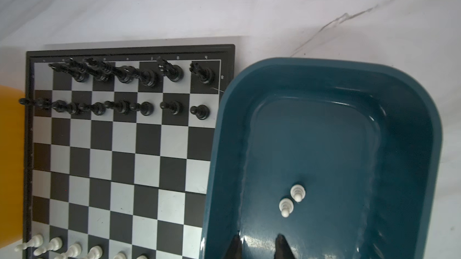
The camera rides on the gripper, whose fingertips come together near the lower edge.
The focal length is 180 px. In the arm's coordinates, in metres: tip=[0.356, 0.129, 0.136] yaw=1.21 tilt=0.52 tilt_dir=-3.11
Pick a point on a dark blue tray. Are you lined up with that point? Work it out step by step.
Dark blue tray: pixel (328, 75)
Where the gripper would land: (276, 188)
Offset right in the picture ~ 0.049 m
Offset up in the picture ~ 0.100 m
Picture right, in the arm's axes = (cos(yaw), sin(yaw)) = (cos(1.21), sin(1.21)) = (0.353, 0.936)
Picture up, in the arm's axes = (-sin(yaw), cos(yaw)) = (-0.936, 0.353)
Move = offset right * picture right + offset up * picture up = 0.049 * (0.353, 0.936) + 0.100 * (-0.936, 0.353) = (-0.076, 0.081) m
New position = tip + move = (0.356, 0.129) + (-0.076, 0.081) = (0.280, 0.210) m
Length of the move = sqrt((-0.076)**2 + 0.081**2) = 0.111 m
Lined up (within 0.02 m)? 0.111 >= 0.02, so no
